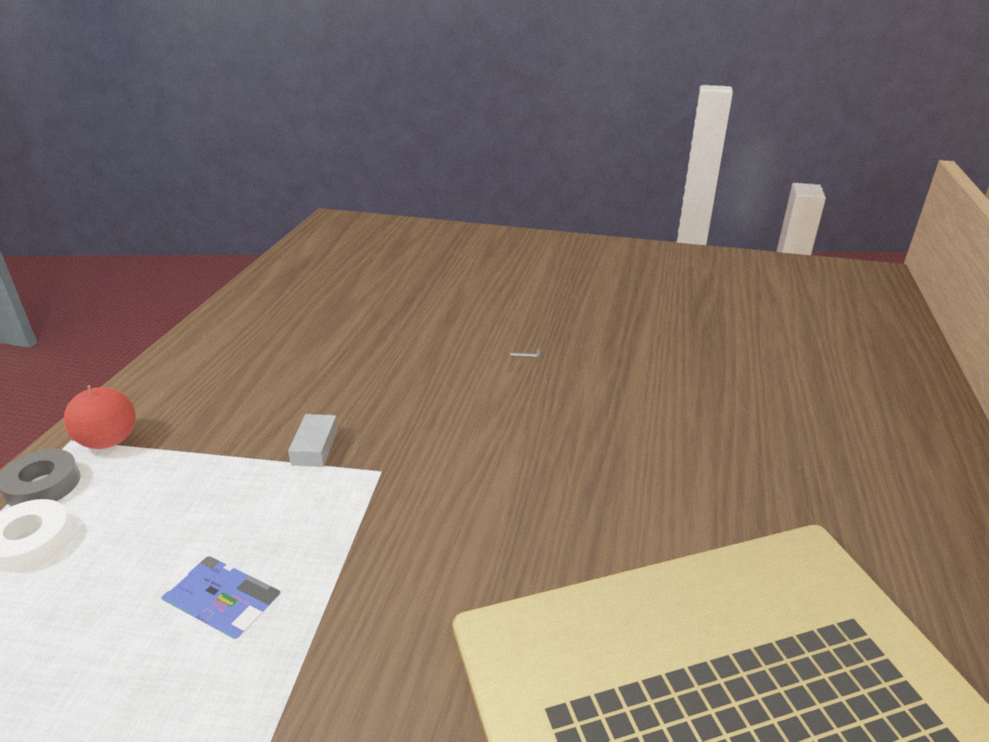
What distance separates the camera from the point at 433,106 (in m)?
2.70

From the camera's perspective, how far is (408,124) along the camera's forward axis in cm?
272.9

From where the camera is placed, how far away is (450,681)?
21.64 inches

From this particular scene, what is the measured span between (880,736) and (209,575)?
53.5 cm

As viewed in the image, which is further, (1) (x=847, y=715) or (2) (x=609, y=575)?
(2) (x=609, y=575)

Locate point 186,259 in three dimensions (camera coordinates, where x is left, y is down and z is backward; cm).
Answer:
(125.7, -45.6, -297.5)

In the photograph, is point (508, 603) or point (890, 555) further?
point (890, 555)

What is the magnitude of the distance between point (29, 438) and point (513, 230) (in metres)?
1.56

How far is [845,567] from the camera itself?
627 millimetres

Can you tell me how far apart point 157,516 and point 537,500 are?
0.36 m

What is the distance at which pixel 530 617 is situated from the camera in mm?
584

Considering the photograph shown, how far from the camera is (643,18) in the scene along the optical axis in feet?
8.34

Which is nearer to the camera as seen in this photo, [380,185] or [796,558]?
[796,558]

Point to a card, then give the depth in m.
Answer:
[221, 596], 0.613 m

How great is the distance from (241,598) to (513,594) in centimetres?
22.9

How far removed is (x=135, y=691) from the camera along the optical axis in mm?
542

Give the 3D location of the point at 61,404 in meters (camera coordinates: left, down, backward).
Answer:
(1.271, 0.098, -2.137)

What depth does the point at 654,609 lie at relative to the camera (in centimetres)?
59.0

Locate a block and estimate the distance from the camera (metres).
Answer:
(313, 440), 0.757 metres
